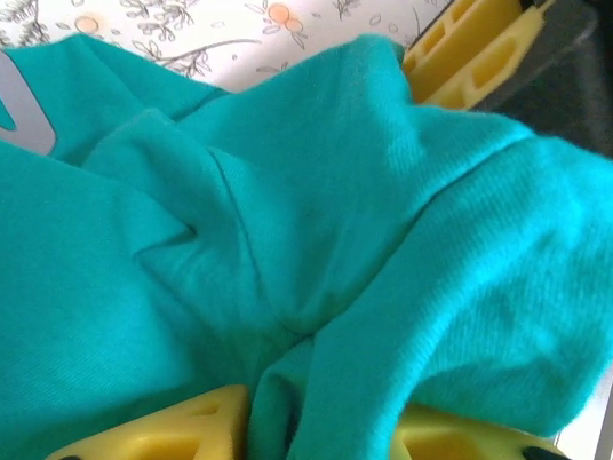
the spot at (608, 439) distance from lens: 21 centimetres
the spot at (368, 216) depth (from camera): 8 centimetres
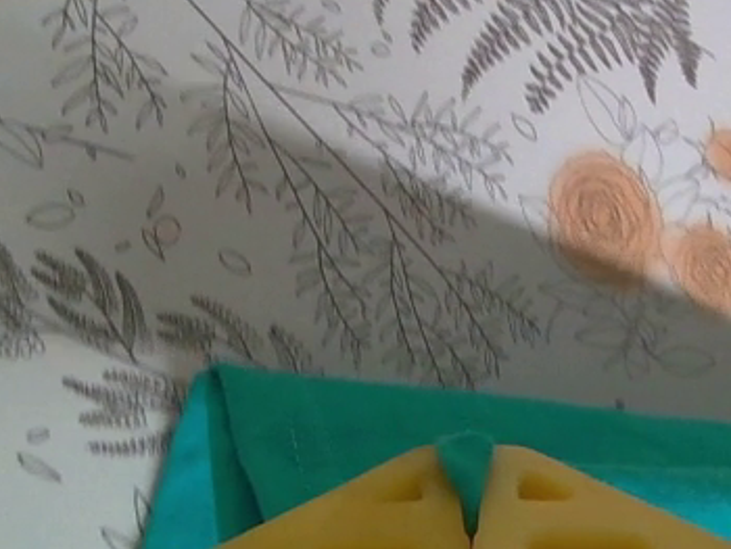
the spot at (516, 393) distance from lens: 21 centimetres
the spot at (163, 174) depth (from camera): 19 centimetres
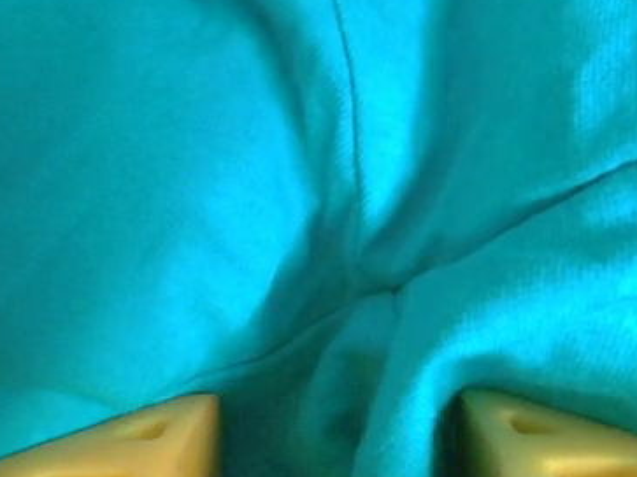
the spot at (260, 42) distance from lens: 9 centimetres
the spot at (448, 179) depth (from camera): 9 centimetres
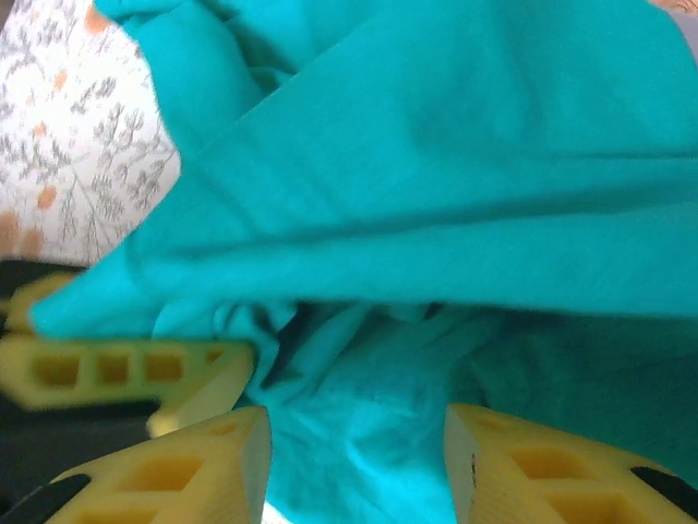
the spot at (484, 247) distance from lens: 8 centimetres
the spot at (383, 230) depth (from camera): 8 centimetres
